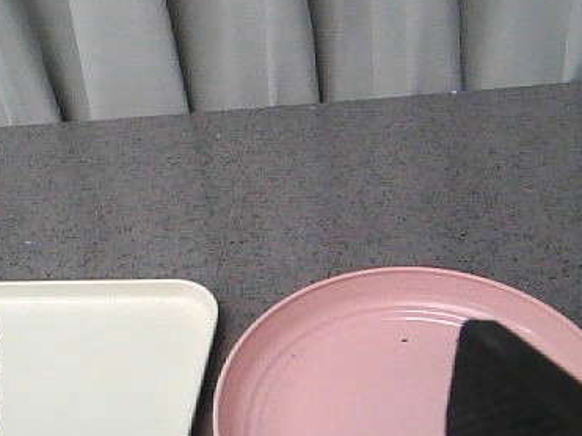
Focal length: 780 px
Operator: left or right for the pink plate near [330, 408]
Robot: right
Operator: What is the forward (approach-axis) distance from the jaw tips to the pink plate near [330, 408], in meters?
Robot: 0.245 meters
